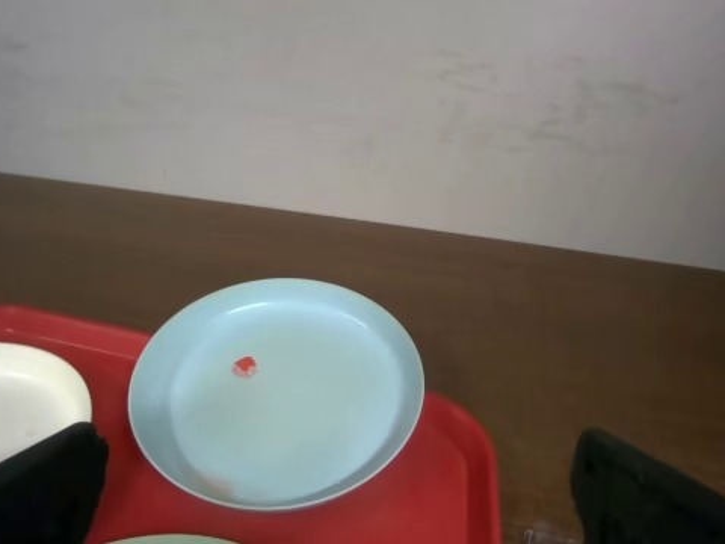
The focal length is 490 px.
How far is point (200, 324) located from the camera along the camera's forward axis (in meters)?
0.354

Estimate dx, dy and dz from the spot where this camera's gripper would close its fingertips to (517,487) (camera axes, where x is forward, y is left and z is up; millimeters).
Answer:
(205, -98, -95)

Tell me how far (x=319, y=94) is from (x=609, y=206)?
0.365 m

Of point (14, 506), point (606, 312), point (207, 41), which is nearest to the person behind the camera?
point (14, 506)

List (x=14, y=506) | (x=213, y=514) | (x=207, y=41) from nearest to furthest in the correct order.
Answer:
(x=14, y=506) → (x=213, y=514) → (x=207, y=41)

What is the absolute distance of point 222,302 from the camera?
14.49 inches

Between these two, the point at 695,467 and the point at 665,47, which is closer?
the point at 695,467

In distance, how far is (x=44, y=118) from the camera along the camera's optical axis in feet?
2.049

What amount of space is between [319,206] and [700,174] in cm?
43.8

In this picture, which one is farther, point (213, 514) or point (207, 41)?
point (207, 41)

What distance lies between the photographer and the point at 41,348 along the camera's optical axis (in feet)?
1.176

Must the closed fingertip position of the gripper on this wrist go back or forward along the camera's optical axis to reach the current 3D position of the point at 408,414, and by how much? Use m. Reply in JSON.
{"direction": "forward", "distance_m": 0.217}

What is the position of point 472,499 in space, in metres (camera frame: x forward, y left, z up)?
(0.281, -0.062, -0.129)

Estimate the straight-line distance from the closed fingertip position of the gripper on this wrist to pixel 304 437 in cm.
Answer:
22.2

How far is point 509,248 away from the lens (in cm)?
60.5

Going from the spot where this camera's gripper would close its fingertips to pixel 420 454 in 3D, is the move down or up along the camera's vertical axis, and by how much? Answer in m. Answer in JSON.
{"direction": "down", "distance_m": 0.079}

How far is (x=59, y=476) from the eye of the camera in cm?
7.8

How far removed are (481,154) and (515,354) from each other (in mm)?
263

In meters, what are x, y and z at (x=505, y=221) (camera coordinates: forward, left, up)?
(0.614, -0.175, 0.063)

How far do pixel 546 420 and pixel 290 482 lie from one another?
0.610ft

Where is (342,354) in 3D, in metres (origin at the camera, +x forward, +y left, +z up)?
(0.358, 0.015, -0.060)

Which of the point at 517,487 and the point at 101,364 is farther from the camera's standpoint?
the point at 101,364

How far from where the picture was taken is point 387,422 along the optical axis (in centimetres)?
31.5

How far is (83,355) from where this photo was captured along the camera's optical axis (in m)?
0.356

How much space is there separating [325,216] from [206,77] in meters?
0.222

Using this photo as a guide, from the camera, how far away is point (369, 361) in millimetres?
352

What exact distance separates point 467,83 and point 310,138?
191 mm
